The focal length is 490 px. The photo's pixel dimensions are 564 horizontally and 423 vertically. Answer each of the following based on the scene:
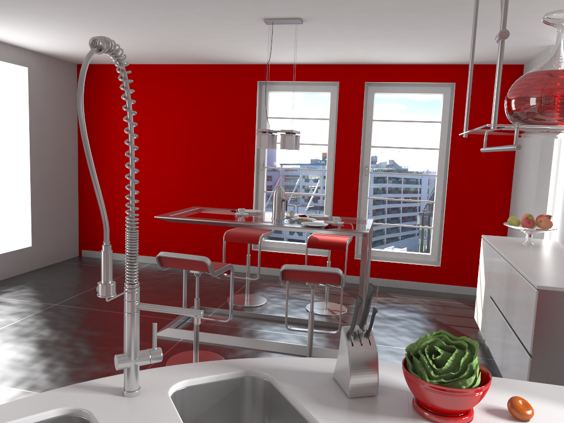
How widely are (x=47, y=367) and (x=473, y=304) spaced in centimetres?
417

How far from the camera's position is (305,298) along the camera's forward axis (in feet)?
17.2

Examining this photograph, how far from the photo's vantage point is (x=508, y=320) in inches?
129

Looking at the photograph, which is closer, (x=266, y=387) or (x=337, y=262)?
(x=266, y=387)

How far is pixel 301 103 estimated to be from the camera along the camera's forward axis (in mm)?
6000

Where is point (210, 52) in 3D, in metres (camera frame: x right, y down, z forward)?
(-0.78, -1.74, 5.32)

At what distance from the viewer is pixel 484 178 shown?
5.50 meters

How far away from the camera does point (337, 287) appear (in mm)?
4673

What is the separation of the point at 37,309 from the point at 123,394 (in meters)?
3.75

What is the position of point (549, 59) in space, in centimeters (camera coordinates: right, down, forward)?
(61, -35, 112)

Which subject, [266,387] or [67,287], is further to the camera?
[67,287]

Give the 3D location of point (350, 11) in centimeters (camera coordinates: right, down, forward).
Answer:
(50, -147, 359)

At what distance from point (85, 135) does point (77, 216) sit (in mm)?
6149

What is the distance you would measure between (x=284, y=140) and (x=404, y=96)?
8.07 ft

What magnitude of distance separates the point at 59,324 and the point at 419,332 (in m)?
3.15

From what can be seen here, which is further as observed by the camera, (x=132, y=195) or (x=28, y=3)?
(x=28, y=3)

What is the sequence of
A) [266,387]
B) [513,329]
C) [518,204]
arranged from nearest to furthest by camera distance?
[266,387] → [513,329] → [518,204]

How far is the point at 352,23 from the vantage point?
393 centimetres

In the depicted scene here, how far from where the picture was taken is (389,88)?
5728mm

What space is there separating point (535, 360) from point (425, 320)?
1973 millimetres

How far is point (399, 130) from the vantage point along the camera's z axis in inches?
227

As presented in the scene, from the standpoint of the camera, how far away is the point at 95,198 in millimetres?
6648

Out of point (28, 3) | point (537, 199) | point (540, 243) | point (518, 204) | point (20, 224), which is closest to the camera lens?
point (28, 3)
